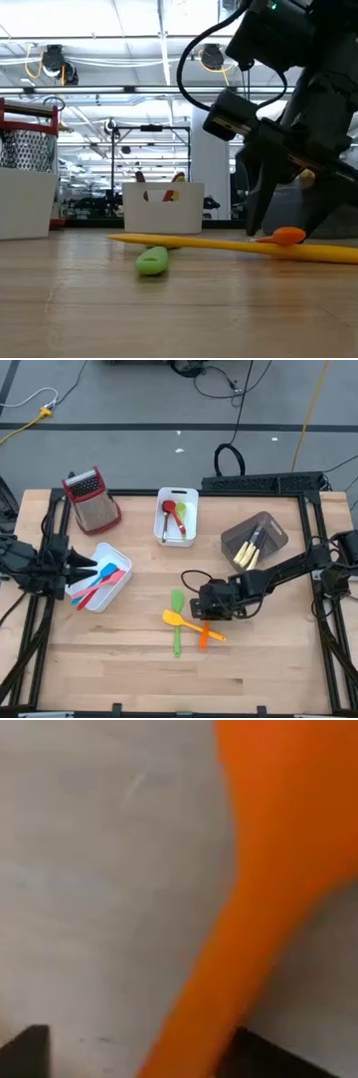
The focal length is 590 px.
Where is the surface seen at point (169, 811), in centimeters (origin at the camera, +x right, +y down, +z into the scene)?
(-0.2, -1.5, 10.6)

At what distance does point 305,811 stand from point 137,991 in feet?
0.153

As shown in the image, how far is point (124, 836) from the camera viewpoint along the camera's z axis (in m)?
0.110

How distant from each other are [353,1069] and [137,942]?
0.145 ft

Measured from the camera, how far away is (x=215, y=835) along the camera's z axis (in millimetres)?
105

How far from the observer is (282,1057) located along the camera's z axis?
0.293ft

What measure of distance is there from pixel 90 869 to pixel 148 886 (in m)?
0.012

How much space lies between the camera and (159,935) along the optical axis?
0.370ft

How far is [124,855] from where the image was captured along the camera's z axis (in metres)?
0.110

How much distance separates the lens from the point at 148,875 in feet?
0.362

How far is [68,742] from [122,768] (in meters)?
0.012

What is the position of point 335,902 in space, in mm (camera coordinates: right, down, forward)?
(25, 1, 101)

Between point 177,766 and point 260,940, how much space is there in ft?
0.107

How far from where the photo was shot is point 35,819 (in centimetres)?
11.4

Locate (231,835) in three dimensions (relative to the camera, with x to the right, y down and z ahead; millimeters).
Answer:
(8, -11, 104)

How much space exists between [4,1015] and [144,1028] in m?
0.034

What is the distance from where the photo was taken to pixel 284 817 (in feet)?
0.322

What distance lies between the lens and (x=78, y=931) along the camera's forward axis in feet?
0.387
